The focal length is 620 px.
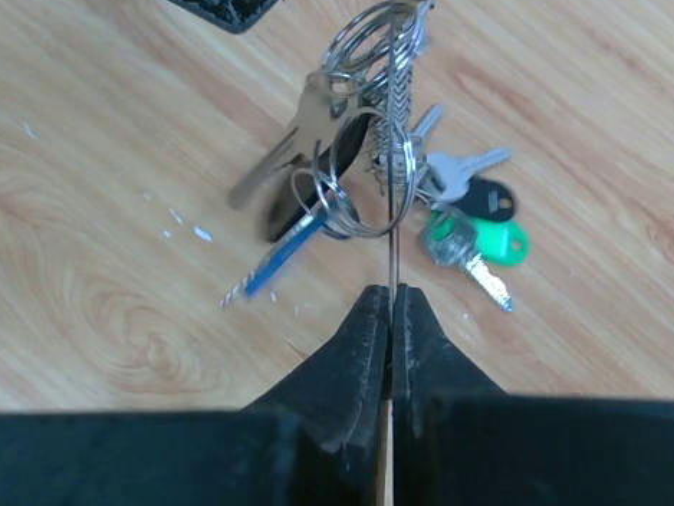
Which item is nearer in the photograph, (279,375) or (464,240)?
(279,375)

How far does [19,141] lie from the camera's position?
25.2 cm

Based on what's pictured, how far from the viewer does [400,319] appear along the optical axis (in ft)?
0.388

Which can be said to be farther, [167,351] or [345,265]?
[345,265]

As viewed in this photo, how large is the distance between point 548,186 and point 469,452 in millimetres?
282

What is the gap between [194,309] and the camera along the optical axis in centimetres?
24.5

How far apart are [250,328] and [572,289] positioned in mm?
147

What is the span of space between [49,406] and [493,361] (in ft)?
0.562

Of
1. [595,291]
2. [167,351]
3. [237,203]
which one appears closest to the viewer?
[167,351]

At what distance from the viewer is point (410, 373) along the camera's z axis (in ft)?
0.299

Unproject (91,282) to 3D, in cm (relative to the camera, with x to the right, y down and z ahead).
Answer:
(-9.2, 1.1, 24.1)

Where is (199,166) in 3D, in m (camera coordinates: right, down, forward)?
(-0.057, -0.037, 0.262)

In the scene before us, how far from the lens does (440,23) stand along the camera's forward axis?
0.311m

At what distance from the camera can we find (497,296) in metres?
0.270

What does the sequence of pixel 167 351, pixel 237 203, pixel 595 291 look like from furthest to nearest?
pixel 595 291 → pixel 237 203 → pixel 167 351

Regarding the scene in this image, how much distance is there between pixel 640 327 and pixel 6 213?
0.902ft

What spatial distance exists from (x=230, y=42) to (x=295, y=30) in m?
0.032

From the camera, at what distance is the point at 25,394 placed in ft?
0.740

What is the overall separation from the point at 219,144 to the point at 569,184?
169 mm

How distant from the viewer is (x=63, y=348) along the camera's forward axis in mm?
232

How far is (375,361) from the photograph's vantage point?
9.7cm

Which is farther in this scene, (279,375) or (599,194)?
(599,194)

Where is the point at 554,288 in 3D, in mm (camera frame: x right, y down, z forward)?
(100, 16, 278)
